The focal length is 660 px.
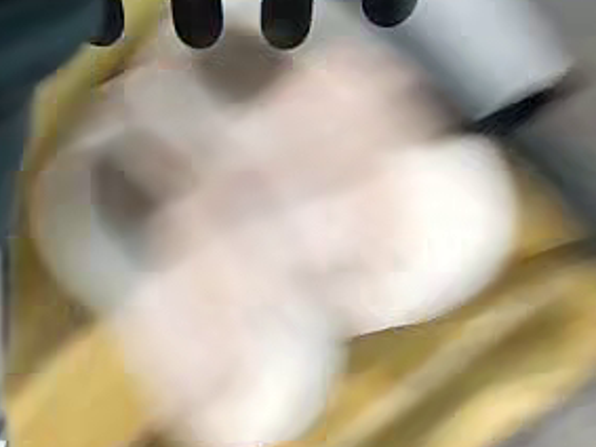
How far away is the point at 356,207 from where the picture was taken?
0.324 meters

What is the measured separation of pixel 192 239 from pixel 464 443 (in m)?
0.377

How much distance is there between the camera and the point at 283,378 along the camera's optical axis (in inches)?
12.33

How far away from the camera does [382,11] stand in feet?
0.535

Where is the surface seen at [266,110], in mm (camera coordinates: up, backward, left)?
(63, -370, 17)

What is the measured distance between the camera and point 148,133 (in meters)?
0.373

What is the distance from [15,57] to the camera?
0.058m

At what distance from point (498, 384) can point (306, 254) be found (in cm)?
35.9

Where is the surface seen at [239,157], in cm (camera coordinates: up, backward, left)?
(3.7, -36.9, 3.3)

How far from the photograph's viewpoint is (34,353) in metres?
0.460

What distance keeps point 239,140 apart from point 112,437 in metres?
0.194

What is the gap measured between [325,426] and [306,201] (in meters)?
0.229

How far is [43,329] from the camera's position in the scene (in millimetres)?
463

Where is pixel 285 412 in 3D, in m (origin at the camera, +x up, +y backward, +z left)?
(-0.086, -0.316, 0.007)

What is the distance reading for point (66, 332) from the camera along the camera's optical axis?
45.0 centimetres

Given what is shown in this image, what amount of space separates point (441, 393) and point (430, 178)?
1.264 feet

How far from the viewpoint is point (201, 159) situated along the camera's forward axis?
1.231 feet
